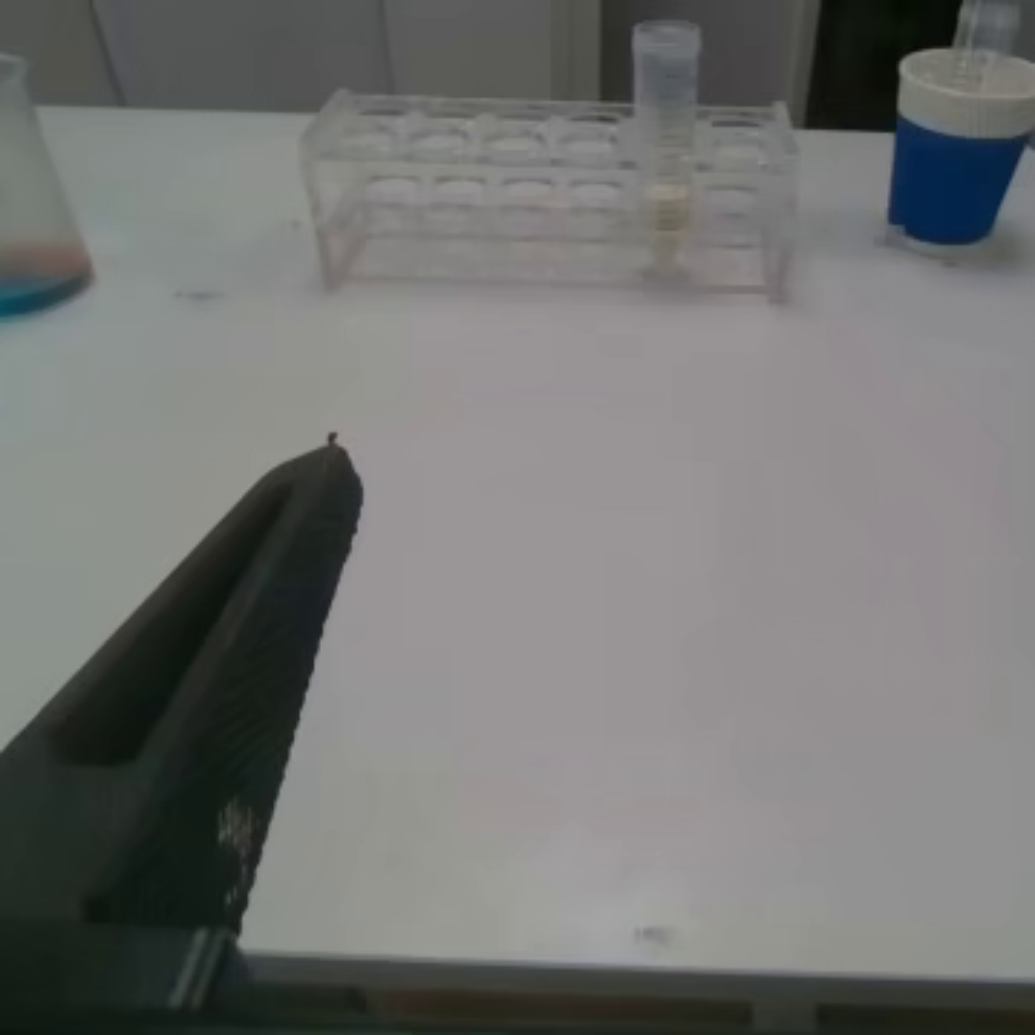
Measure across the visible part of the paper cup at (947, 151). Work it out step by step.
True size ≈ 6.3 cm
Edge pixels: (896, 147), (1020, 158)
Size in the image = sqrt((1020 - 896)^2 + (158 - 147)^2) = 124 px
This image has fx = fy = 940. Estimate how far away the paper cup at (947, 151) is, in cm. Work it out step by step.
Depth = focal length * true size / size in the image = 940 * 6.3 / 124 = 47.8 cm
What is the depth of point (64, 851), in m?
0.06
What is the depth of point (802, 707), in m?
0.29
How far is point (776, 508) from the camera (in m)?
0.36
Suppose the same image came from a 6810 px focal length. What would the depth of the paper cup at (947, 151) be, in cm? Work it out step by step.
Depth = focal length * true size / size in the image = 6810 * 6.3 / 124 = 346.0 cm
